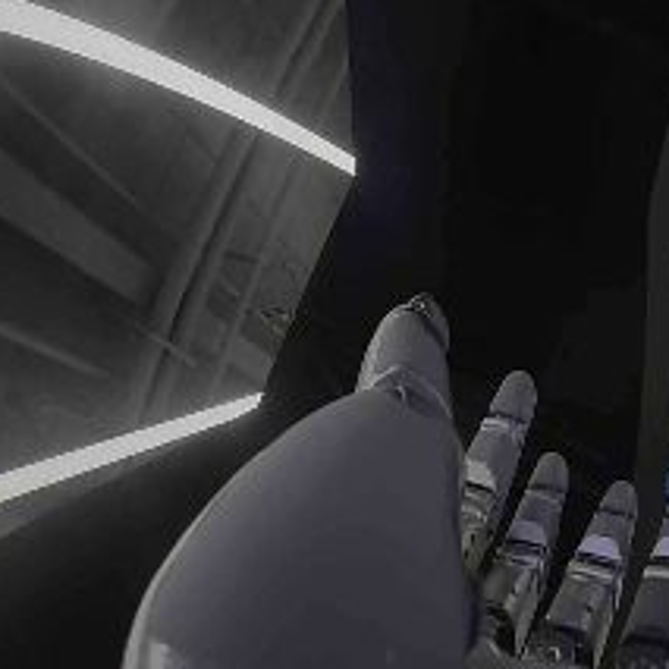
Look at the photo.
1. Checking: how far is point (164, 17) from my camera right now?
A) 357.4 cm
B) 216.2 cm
B) 216.2 cm
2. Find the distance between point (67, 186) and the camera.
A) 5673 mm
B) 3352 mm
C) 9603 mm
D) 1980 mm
D) 1980 mm
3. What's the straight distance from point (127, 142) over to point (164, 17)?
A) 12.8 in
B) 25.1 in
B) 25.1 in
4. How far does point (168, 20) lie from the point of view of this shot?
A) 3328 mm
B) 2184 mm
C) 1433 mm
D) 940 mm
B) 2184 mm
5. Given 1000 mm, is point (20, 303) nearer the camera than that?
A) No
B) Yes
A) No
